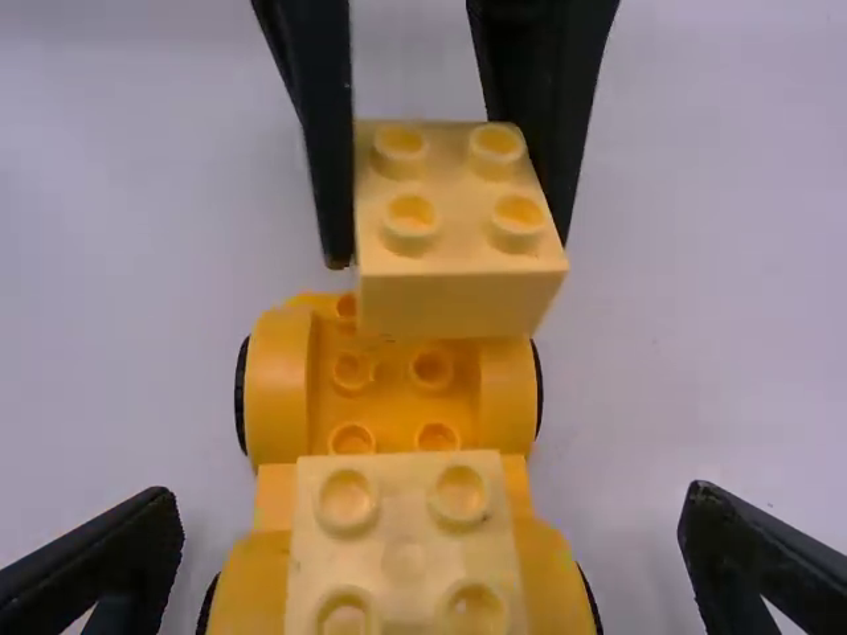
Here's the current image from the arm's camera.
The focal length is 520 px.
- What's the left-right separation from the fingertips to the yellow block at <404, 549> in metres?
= left: 0.003
